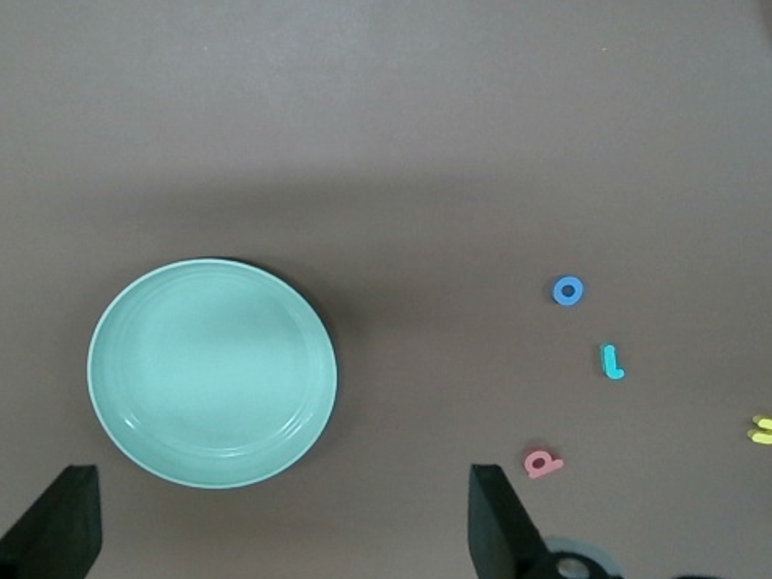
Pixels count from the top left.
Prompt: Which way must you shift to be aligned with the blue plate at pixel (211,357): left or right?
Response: Left

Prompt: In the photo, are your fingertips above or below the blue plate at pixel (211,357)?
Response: Below

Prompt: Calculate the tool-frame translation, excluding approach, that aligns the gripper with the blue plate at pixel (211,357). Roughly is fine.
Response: 8 centimetres to the left; 6 centimetres down

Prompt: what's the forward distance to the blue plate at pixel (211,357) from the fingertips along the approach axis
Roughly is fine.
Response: About 34 centimetres

